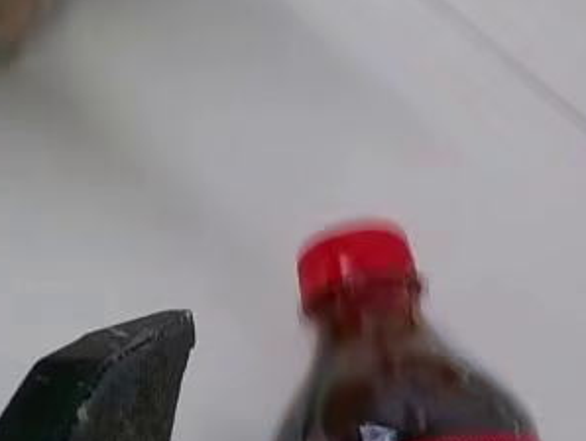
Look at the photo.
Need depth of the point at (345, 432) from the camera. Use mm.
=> 138 mm
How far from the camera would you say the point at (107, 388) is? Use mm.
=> 77 mm
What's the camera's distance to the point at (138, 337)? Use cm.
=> 8.9 cm
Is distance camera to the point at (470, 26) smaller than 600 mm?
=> yes
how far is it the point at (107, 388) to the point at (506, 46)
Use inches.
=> 9.8 in
